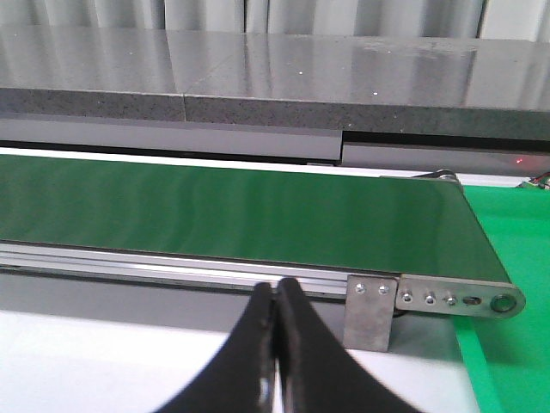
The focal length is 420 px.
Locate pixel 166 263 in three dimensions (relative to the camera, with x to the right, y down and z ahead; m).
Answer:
(-0.078, 0.050, 0.313)

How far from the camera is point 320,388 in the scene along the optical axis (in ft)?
0.218

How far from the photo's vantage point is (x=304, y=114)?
57.8cm

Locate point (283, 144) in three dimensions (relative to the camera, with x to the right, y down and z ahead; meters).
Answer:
(0.016, -0.077, 0.619)

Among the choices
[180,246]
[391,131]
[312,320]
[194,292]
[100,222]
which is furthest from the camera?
[391,131]

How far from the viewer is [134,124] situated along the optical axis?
62.6 cm

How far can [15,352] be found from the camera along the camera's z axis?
1.055ft

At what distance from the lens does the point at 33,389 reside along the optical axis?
11.59 inches

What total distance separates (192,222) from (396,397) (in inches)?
11.76

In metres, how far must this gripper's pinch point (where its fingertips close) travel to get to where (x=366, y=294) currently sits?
0.197

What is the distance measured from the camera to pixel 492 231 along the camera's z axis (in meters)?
0.465

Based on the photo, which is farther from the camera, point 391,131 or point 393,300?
point 391,131

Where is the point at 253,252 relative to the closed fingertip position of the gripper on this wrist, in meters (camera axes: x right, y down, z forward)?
(-0.017, 0.010, 0.198)

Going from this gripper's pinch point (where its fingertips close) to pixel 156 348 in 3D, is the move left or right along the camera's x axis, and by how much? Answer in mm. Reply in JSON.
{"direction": "left", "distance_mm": 92}

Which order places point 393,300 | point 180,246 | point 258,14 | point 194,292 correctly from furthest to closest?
point 258,14
point 194,292
point 180,246
point 393,300

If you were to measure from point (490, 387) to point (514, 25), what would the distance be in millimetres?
1062

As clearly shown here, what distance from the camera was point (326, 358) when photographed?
76 mm

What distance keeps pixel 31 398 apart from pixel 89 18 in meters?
1.230

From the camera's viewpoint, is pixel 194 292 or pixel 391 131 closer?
pixel 194 292

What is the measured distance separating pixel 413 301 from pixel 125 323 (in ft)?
0.746

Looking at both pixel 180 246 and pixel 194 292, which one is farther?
pixel 194 292

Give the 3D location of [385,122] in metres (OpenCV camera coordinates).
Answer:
(0.151, -0.099, 0.568)

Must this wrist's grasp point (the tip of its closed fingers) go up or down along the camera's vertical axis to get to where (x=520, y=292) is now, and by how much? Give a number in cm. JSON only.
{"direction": "down", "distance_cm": 3.1}

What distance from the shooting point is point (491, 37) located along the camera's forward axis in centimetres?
107.5

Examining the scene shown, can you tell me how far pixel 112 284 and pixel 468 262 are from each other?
30.2 cm

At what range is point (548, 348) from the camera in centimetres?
32.2
